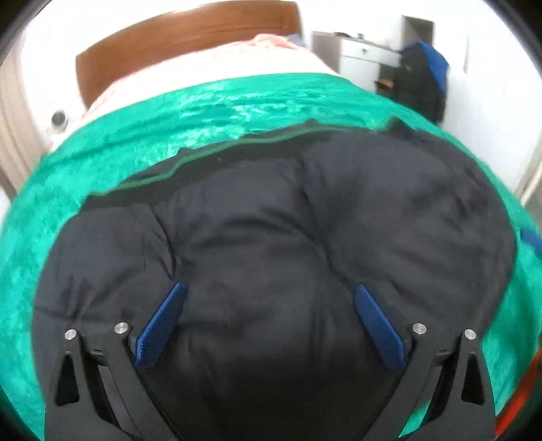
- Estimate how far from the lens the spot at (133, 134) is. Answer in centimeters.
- 45.3 cm
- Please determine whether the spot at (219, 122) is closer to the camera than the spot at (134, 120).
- Yes
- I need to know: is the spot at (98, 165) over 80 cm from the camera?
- No
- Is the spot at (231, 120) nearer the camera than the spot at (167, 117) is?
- Yes
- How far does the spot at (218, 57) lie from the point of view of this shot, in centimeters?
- 106.0 cm
